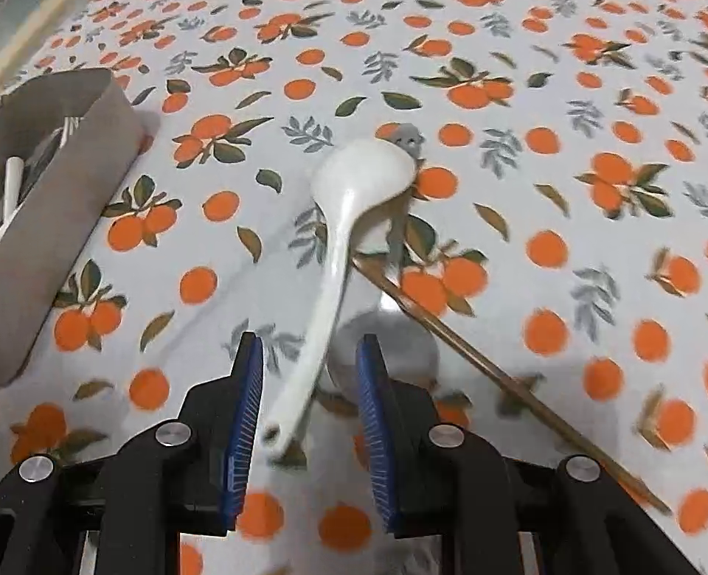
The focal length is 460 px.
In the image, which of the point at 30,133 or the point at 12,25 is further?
the point at 12,25

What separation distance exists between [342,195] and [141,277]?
0.113 metres

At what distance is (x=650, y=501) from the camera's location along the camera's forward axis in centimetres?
14.3

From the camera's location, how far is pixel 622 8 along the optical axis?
0.305 metres

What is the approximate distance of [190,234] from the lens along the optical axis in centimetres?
23.1

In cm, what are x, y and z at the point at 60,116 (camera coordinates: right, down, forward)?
(-23.0, -13.1, 28.4)

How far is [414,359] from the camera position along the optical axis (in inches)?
7.38

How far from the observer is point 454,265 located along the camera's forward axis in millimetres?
206

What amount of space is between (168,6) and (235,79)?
0.675 ft

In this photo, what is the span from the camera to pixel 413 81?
27.0cm

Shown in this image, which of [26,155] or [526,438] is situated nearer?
[526,438]

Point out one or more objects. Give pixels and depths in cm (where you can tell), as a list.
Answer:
- white ceramic spoon [348,212]: 20.6 cm
- metal spoon bowl [396,352]
- dark chopstick [495,374]: 17.9 cm
- metal tray [46,227]: 20.3 cm

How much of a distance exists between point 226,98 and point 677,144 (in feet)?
0.999

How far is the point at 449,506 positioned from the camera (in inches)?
2.73

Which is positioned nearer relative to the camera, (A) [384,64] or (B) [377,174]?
(B) [377,174]

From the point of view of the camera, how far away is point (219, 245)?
225 mm

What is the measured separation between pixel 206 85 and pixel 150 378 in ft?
0.701

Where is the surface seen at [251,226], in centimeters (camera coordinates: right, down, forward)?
(-5.3, -3.1, 22.8)
